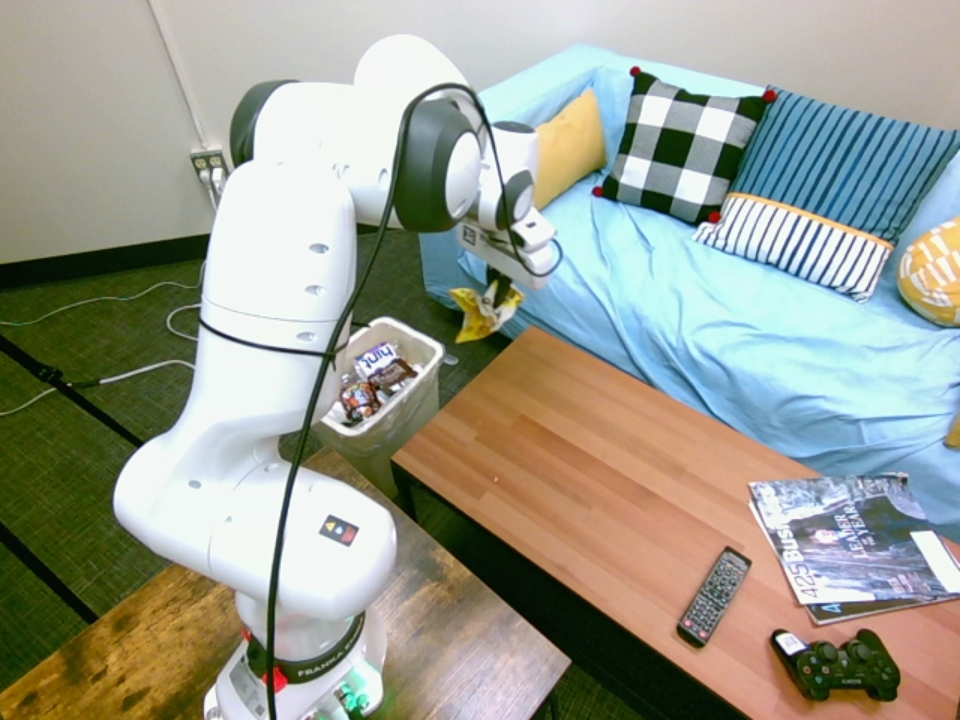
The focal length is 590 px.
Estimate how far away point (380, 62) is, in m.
0.530
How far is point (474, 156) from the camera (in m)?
0.477
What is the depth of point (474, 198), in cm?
49.6
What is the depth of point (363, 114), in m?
0.462
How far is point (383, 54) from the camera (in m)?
0.531
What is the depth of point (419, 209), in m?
0.471
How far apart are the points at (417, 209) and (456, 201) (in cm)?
3.2
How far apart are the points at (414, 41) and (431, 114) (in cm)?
12.1
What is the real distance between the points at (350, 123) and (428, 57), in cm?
12.4
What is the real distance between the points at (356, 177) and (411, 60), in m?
0.140
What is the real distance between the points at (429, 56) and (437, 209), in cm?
16.6
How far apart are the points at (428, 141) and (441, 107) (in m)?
0.049
